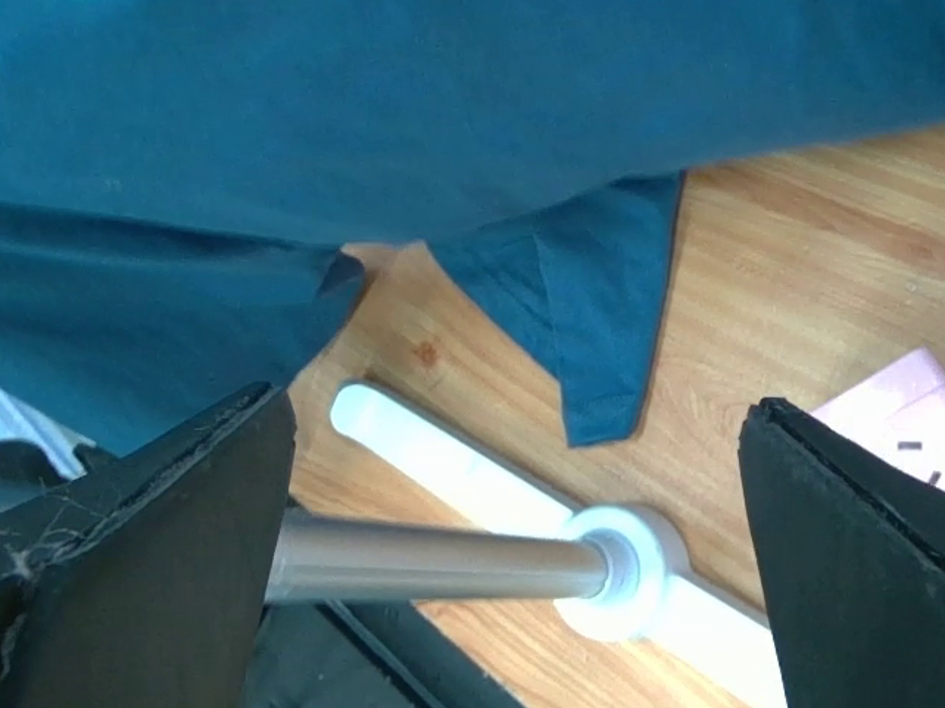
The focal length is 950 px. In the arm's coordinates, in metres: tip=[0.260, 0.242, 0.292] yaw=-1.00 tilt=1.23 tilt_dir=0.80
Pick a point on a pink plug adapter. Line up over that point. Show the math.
Pink plug adapter: at (907, 415)
Where the gripper would land: (892, 511)
Gap right in the picture ≈ 0.020 m
Gap up in the picture ≈ 0.028 m
Picture right, in the arm's axes = (cos(yaw), sin(yaw)) = (cos(-1.00), sin(-1.00)) = (0.540, -0.841)
Picture up, in the arm's axes = (-sin(yaw), cos(yaw)) = (0.841, 0.540)
Move = gap right × picture right + gap up × picture up = 0.020 × (0.540, -0.841) + 0.028 × (0.841, 0.540) = (0.034, -0.002) m
Target = tip + move = (0.260, 0.242) + (0.034, -0.002) = (0.294, 0.240) m
Distance to move = √(0.034² + (-0.002)²) = 0.034 m
Lined up before moving (within 0.02 m)? 0.034 ≥ 0.02, so no
